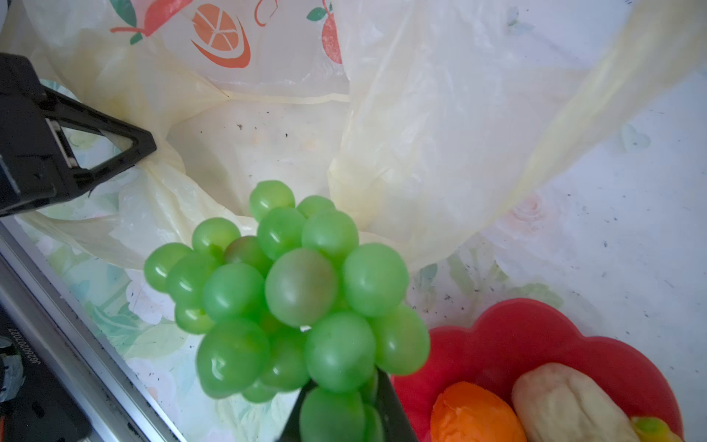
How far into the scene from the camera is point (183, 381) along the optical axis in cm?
23.0

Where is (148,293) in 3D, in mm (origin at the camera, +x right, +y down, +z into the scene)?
(-198, 55, 248)

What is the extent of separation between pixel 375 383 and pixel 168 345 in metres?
0.25

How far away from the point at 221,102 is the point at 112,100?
117 millimetres

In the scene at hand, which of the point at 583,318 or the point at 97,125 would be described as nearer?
the point at 97,125

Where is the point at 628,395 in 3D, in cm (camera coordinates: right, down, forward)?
(22.3, 11.8, 19.4)

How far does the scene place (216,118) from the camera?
290mm

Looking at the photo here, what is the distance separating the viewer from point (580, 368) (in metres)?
0.20

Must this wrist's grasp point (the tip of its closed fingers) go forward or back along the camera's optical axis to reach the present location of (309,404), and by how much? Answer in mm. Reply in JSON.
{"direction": "back", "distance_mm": 25}

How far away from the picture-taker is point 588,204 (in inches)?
10.65

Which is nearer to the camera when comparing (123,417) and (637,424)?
(637,424)

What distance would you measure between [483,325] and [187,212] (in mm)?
260

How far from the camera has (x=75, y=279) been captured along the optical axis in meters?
0.25

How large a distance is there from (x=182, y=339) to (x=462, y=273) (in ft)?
0.92

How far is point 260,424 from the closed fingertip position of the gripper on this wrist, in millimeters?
186

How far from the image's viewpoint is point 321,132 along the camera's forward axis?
28.6 centimetres

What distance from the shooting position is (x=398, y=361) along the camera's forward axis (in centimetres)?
8.2

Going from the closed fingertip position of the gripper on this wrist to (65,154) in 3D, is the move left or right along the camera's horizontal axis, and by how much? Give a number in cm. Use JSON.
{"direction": "left", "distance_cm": 17.6}

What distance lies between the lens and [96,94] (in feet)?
0.60

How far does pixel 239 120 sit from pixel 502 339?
1.126 feet

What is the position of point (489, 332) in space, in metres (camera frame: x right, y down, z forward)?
(0.119, 0.077, 0.206)

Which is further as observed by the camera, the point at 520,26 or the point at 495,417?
the point at 520,26

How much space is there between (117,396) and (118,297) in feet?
0.28

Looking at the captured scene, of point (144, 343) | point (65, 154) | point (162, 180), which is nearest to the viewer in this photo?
point (65, 154)

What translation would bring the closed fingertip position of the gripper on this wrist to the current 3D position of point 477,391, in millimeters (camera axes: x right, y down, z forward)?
(108, 70, 107)

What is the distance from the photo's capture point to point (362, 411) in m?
0.07

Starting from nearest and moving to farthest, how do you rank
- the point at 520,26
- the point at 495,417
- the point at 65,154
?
the point at 65,154 → the point at 495,417 → the point at 520,26
